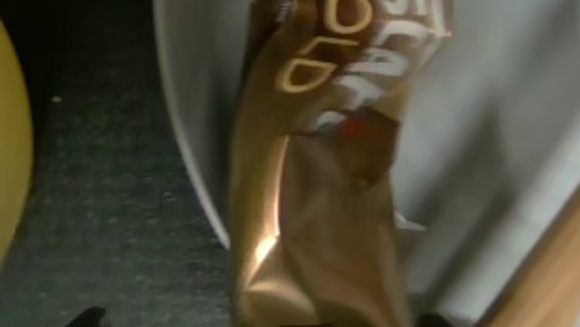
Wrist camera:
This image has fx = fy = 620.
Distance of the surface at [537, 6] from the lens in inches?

4.6 inches

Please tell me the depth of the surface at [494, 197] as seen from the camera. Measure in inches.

5.0 inches

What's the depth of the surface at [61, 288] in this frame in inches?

5.6 inches

